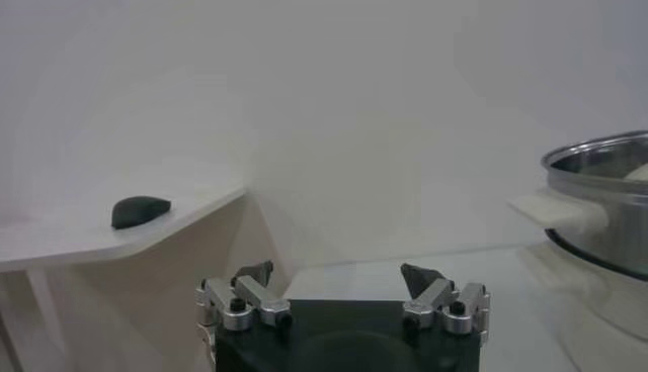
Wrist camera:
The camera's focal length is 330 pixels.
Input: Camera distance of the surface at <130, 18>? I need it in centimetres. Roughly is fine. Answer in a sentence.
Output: The surface at <130, 18> lies at roughly 67 cm from the camera.
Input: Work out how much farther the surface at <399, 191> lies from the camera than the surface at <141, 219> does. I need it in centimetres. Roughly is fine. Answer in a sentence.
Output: The front-to-back separation from the surface at <141, 219> back to the surface at <399, 191> is 15 cm.
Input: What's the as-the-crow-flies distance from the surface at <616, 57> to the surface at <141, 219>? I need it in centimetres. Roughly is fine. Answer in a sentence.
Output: The straight-line distance between the surface at <616, 57> and the surface at <141, 219> is 81 cm.
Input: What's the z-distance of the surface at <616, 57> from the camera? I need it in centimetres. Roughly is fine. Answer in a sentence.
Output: In this image, the depth of the surface at <616, 57> is roughly 55 cm.
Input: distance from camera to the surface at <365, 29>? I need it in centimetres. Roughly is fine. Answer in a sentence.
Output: Looking through the camera, the surface at <365, 29> is about 61 cm away.
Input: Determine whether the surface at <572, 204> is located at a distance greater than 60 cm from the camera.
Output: no
